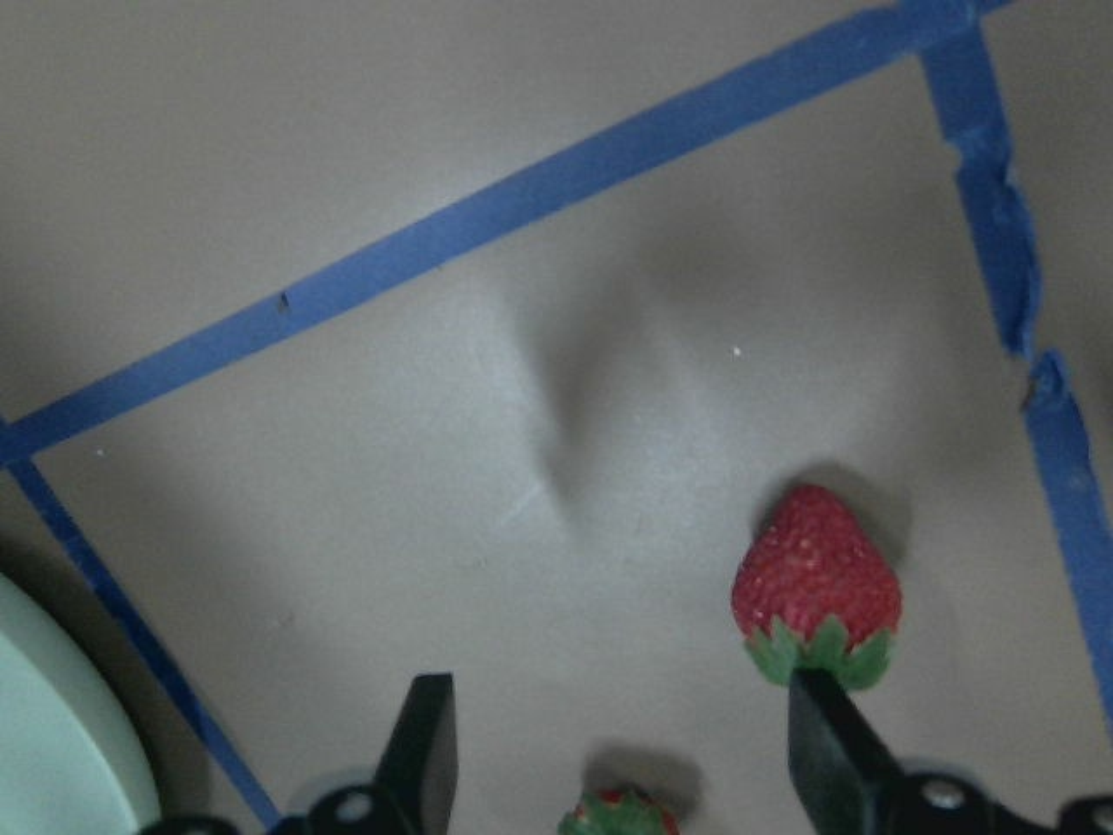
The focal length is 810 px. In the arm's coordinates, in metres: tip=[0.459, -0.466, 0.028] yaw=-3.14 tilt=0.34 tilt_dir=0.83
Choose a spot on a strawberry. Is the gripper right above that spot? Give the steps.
Strawberry: pixel (818, 592)
Where the gripper would land: (643, 617)
Gap right in the picture ~ 0.036 m
Gap up in the picture ~ 0.027 m
Picture right, in the arm's axes = (cos(yaw), sin(yaw)) = (cos(-3.14), sin(-3.14)) = (-1.000, -0.002)
Picture up, in the arm's axes = (-sin(yaw), cos(yaw)) = (0.002, -1.000)
Move = gap right * picture right + gap up * picture up = 0.036 * (-1.000, -0.002) + 0.027 * (0.002, -1.000) = (-0.036, -0.027) m
New position = tip + move = (0.459, -0.466) + (-0.036, -0.027) = (0.423, -0.493) m
Distance to move = sqrt((-0.036)**2 + (-0.027)**2) = 0.045 m
Lined up (within 0.02 m)? 0.045 >= 0.02, so no
